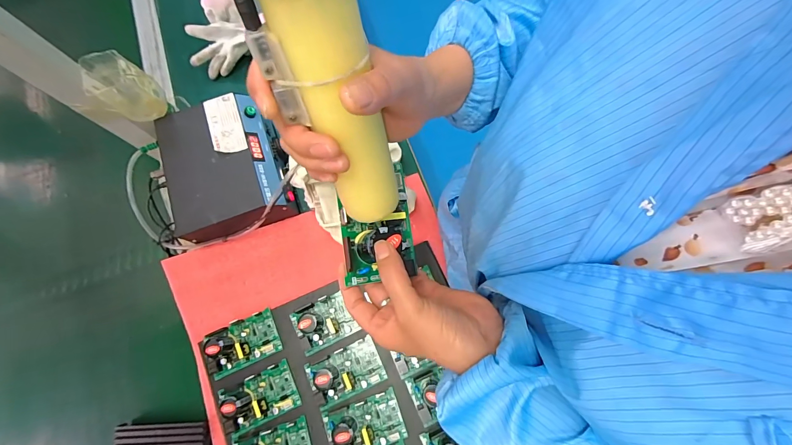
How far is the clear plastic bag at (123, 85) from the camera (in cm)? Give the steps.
Endpoints: (80, 57), (162, 117)
Actual size ~ 15.1 cm
Size in the image = sqrt((162 - 80)**2 + (117 - 57)**2) = 102 px
Focal length ~ 360 px
Distance from the camera = focal length * actual size / size in the image = 360 * 15.1 / 102 = 53.3 cm
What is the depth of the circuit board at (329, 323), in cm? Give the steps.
Endpoints: (297, 336), (347, 310)
Actual size ~ 8.5 cm
Size in the image = sqrt((347 - 297)**2 + (336 - 310)**2) = 56 px
Distance from the camera = focal length * actual size / size in the image = 360 * 8.5 / 56 = 54.6 cm
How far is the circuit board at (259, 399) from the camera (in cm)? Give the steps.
Endpoints: (221, 416), (294, 381)
Actual size ~ 11.8 cm
Size in the image = sqrt((294 - 221)**2 + (416 - 381)**2) = 81 px
Distance from the camera = focal length * actual size / size in the image = 360 * 11.8 / 81 = 52.4 cm
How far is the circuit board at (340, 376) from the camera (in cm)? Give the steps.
Endpoints: (311, 389), (379, 356)
Actual size ~ 11.1 cm
Size in the image = sqrt((379 - 311)**2 + (389 - 356)**2) = 76 px
Distance from the camera = focal length * actual size / size in the image = 360 * 11.1 / 76 = 52.6 cm
